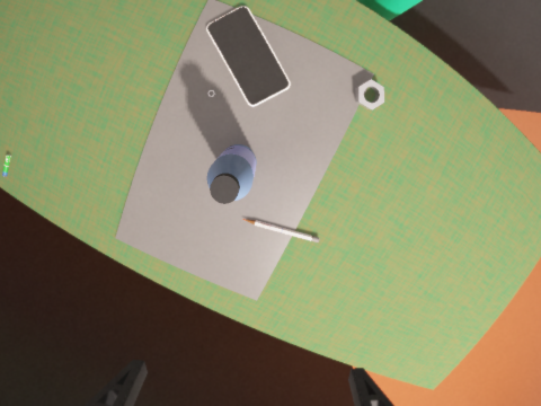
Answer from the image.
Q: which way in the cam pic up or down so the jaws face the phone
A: up
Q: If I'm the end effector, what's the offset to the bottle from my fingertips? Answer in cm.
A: 3.0 cm left, 4.5 cm up, 25.2 cm forward
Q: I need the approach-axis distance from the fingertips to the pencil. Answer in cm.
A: 38.1 cm
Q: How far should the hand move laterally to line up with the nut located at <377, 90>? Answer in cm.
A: 16.4 cm right
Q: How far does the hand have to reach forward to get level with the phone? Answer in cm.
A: 37.5 cm
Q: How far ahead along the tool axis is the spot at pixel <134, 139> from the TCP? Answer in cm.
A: 38.6 cm
